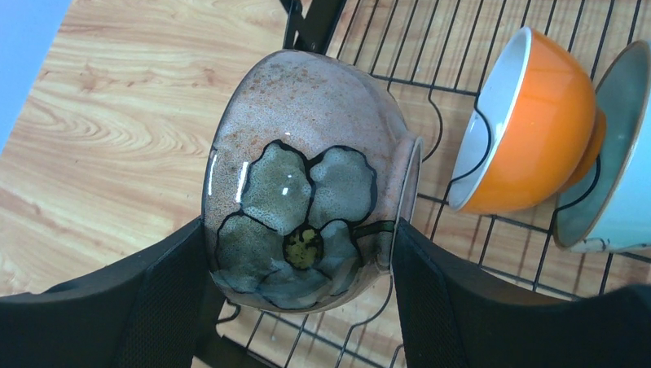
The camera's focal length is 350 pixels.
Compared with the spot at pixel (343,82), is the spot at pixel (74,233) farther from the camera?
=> yes
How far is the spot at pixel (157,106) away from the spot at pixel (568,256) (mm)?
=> 418
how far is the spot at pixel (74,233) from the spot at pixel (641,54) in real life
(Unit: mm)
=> 510
